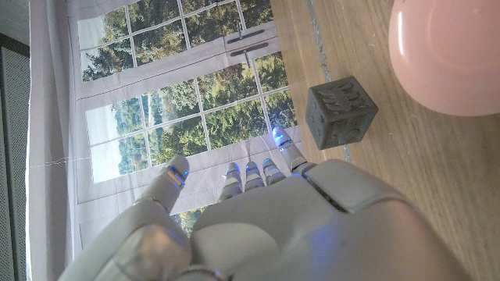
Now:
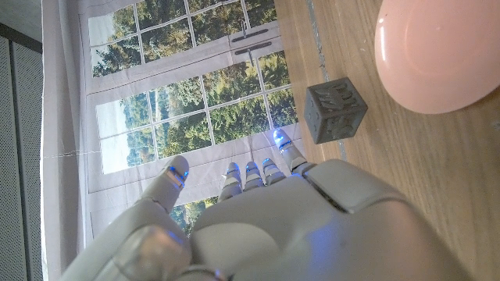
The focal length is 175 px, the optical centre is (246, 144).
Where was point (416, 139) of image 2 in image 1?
[441, 145]
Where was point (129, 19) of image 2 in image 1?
[120, 21]
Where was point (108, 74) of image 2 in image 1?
[99, 78]
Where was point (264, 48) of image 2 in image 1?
[261, 49]
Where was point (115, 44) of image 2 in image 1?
[106, 47]
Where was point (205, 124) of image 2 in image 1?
[201, 128]
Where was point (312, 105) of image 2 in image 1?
[316, 107]
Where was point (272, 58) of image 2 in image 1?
[269, 60]
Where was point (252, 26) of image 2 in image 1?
[248, 26]
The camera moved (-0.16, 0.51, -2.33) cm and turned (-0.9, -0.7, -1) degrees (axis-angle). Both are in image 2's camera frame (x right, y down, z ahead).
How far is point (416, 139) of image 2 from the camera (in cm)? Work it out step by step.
Same point in image 1: (441, 145)
Lens distortion: small
Without the rotation = (441, 145) rotated by (0.9, 0.7, 1) degrees = (446, 146)
Shift in x = 446 - 416 = 30 px
Pixels from centre = 446 - 246 = 200 px
Depth = (focal length * move right - pixels from centre * move ahead) / shift = (175 * (-0.16) - 200 * (-2.33)) / 30 = (-28 - (-466)) / 30 = 438 / 30 = 14.6 cm
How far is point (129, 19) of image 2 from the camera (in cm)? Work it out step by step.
Same point in image 1: (120, 21)
Lens distortion: small, but non-square pixels can throw off triangulation
Estimated depth ~ 65.2 cm
